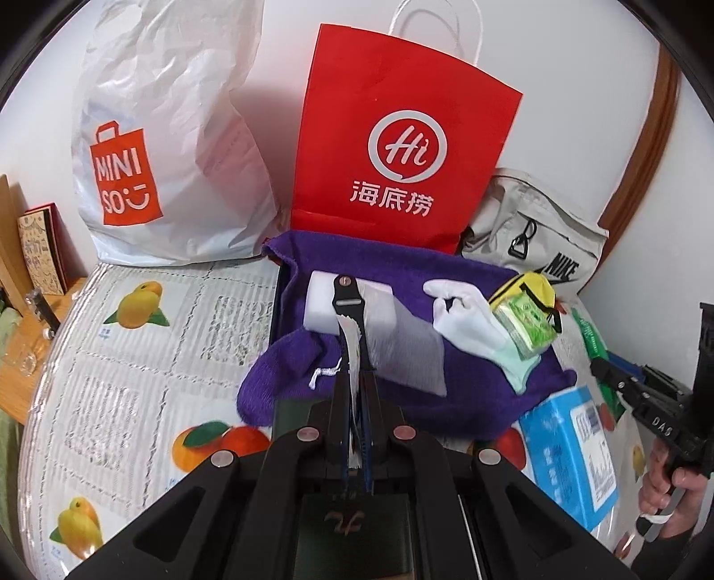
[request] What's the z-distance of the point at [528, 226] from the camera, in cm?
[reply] ~33.2 cm
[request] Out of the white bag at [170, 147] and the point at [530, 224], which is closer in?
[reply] The white bag at [170, 147]
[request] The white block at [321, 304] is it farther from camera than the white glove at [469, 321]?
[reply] Nope
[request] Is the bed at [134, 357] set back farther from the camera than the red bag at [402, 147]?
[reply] Nope
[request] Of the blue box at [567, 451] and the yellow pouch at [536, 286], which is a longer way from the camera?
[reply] The yellow pouch
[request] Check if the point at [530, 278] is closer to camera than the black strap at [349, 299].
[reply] Nope
